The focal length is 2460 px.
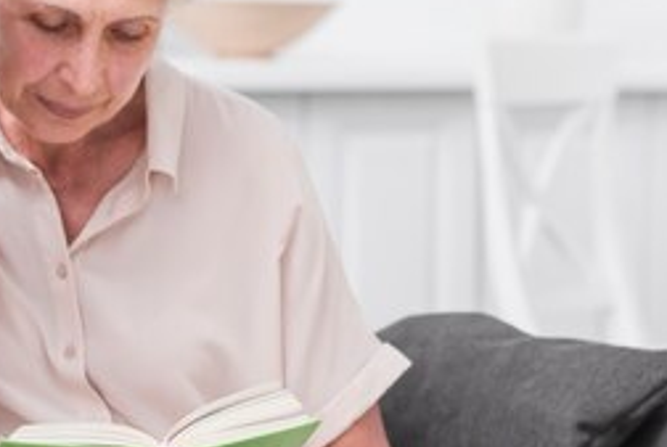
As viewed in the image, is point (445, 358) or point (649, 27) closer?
point (445, 358)

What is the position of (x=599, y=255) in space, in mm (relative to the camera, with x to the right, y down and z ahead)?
(425, 51, 3949)

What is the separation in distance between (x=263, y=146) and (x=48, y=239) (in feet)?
0.75

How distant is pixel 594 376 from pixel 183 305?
1.27ft

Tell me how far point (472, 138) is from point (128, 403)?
2.11 metres

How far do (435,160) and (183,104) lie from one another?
78.2 inches

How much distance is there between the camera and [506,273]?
379cm

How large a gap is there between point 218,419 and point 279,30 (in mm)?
2362

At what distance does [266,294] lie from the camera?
7.33 feet

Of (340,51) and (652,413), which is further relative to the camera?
(340,51)

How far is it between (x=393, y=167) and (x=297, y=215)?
1.94m

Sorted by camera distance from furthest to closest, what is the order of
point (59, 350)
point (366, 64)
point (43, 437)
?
1. point (366, 64)
2. point (59, 350)
3. point (43, 437)

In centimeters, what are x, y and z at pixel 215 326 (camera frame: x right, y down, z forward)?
(-11, 9, 222)

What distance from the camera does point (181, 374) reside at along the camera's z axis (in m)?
2.21

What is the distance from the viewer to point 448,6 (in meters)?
4.79

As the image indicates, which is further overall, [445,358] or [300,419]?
[445,358]

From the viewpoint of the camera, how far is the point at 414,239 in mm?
4219

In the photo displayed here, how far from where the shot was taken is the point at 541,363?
2352 millimetres

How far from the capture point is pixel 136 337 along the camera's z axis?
221 cm

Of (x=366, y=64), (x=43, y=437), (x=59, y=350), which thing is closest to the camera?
(x=43, y=437)

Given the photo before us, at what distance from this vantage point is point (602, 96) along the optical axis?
12.8ft

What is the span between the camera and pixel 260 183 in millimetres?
2265

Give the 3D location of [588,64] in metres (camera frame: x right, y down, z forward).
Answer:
(0.40, -0.25, 3.88)
